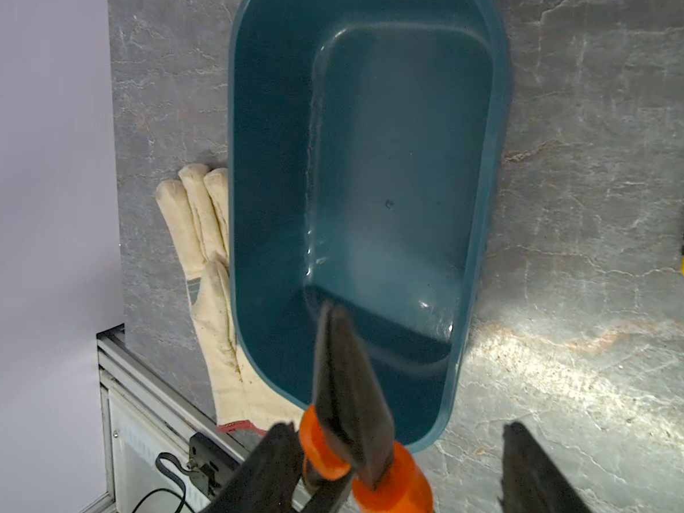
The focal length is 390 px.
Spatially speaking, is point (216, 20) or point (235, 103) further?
point (216, 20)

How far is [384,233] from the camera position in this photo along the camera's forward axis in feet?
0.873

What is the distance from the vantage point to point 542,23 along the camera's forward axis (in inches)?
7.21

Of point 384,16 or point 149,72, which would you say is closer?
point 384,16

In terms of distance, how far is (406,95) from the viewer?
9.14 inches

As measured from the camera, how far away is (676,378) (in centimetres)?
18.7

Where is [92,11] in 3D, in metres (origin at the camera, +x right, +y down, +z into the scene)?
(-0.263, -0.246, 0.436)

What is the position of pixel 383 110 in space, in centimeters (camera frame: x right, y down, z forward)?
(2.8, -8.8, 24.4)

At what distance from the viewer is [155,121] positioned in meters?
0.404

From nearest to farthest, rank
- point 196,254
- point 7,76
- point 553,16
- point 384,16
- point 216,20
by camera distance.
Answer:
1. point 553,16
2. point 384,16
3. point 216,20
4. point 196,254
5. point 7,76

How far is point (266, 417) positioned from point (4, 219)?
13.82 inches

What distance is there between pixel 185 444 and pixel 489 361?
16.66 inches

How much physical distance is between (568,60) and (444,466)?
0.267 metres

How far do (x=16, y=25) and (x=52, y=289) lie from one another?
27.9cm

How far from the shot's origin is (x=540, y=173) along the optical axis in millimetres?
202

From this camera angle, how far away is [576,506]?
66 mm

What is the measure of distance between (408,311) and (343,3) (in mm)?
187

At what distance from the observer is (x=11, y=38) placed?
0.405 metres

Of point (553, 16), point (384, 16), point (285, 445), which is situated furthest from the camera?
point (384, 16)

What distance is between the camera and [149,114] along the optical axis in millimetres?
406

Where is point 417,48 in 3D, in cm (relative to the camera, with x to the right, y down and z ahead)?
(4.6, -11.7, 22.1)

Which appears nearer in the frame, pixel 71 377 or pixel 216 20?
pixel 216 20

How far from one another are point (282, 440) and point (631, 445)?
8.78 inches
